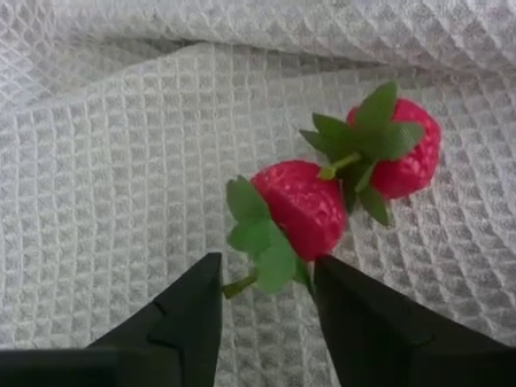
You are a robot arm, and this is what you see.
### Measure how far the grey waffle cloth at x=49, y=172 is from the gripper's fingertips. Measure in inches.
Roughly 3.7in

